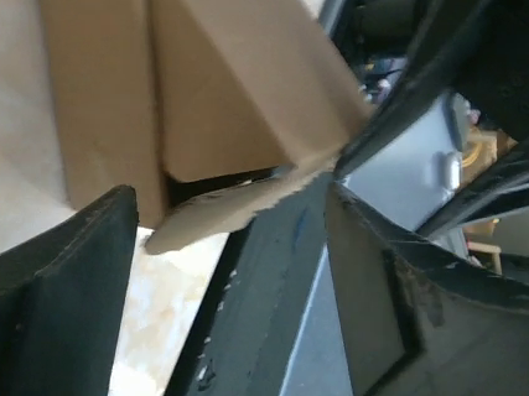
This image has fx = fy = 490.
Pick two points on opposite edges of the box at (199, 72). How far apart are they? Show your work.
Real size ≈ 12.9 cm
Opposite edges: (60, 143), (311, 17)
Size in pixels = √((311 − 60)² + (143 − 17)²) = 281 px
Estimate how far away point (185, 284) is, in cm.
29.5
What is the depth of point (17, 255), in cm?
9.1
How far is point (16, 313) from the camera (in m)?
0.07
